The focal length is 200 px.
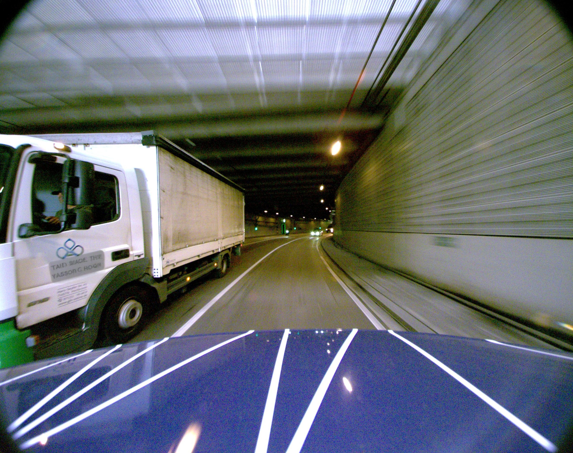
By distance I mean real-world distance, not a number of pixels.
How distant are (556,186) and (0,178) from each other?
586 centimetres

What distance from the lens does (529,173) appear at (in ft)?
8.66

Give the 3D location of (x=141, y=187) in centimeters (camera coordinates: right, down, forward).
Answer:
(-232, -66, 319)

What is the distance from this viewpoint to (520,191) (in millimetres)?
2753

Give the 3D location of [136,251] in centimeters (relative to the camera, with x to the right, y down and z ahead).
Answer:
(-220, 33, 292)

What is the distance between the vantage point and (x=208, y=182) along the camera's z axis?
507 cm

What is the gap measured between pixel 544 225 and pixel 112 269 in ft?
17.9

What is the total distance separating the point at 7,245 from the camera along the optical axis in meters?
1.65

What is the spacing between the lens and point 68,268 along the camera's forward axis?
6.81 ft

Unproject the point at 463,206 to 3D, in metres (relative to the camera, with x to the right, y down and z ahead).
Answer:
(3.23, -0.41, 3.69)

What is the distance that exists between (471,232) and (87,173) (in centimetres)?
576

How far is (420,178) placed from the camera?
4933 mm

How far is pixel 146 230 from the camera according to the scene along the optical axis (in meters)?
3.22

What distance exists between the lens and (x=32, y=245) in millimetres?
1826

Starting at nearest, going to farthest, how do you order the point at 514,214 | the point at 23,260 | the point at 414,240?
1. the point at 23,260
2. the point at 514,214
3. the point at 414,240

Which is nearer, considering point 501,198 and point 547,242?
point 547,242

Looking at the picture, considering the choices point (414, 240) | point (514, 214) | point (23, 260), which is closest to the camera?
point (23, 260)

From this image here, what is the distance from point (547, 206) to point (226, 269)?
22.8ft

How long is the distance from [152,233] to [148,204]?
46 centimetres

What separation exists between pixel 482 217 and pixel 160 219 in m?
5.25

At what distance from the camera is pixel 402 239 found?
19.5ft

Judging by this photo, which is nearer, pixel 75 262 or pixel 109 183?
pixel 75 262
